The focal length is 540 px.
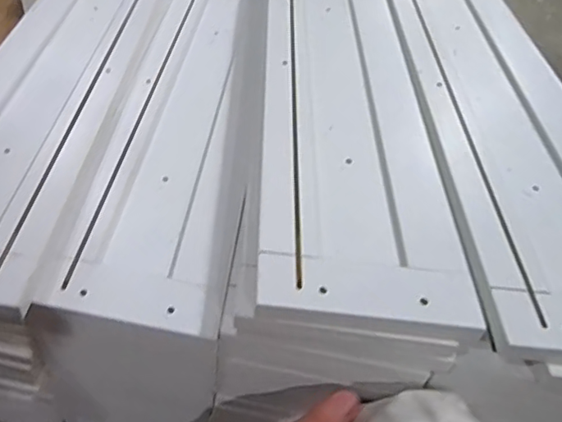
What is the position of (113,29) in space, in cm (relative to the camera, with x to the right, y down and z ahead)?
(-19.0, -20.5, 57.3)

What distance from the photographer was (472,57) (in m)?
0.597

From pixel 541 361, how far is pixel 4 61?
523 mm

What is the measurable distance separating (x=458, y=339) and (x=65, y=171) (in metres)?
0.319

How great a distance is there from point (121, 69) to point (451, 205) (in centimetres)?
34.5

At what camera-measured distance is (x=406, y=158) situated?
456mm

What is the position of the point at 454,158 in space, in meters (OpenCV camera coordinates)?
(0.140, -0.045, 0.460)

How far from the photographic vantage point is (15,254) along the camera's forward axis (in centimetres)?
36.9

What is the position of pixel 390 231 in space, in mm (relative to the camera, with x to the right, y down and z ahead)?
(77, 13, 404)

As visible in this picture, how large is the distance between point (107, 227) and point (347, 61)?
0.291 m

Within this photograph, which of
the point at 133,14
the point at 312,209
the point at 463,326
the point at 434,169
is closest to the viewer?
the point at 463,326

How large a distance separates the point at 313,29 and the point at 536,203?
0.920 feet

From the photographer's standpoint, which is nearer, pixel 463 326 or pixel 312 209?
pixel 463 326

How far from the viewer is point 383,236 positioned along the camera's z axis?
1.315ft

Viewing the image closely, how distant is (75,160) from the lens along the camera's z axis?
444 millimetres

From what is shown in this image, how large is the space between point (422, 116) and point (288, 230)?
0.192 m

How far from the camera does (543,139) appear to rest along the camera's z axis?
0.513 m

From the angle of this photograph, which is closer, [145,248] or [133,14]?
[145,248]

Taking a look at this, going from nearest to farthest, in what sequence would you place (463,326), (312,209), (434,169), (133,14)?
(463,326), (312,209), (434,169), (133,14)

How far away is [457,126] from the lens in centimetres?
49.4

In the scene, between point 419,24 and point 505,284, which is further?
point 419,24

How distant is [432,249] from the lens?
0.399 meters

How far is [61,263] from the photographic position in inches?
15.27
